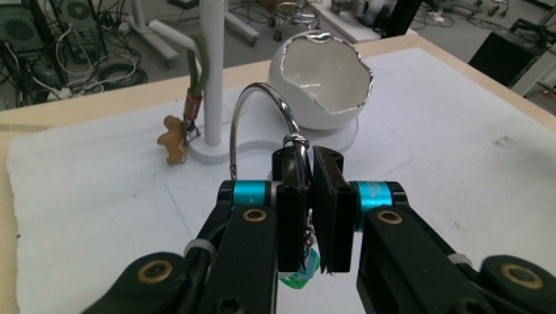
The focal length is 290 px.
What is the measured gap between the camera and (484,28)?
294.6cm

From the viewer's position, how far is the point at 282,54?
337 mm

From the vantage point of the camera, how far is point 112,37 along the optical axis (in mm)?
1605

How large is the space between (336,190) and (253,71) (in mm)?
474

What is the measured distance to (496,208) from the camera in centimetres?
37.5

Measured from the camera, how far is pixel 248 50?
1805 millimetres

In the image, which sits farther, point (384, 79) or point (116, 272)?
point (384, 79)

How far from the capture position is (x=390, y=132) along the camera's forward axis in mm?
444

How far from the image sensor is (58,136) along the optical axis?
331mm

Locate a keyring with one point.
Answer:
[262,118]

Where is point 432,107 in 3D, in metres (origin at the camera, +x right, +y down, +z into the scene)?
(0.279, -0.089, 0.513)

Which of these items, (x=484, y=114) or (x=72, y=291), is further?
(x=484, y=114)

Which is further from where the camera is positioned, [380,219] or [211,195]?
[211,195]

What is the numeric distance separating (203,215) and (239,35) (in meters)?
1.85

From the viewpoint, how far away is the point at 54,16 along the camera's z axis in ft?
4.42

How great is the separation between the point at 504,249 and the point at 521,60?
198.3 cm

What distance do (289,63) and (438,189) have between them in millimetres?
263

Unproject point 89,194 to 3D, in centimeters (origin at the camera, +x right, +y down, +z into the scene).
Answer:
(-19.4, 3.8, 29.1)
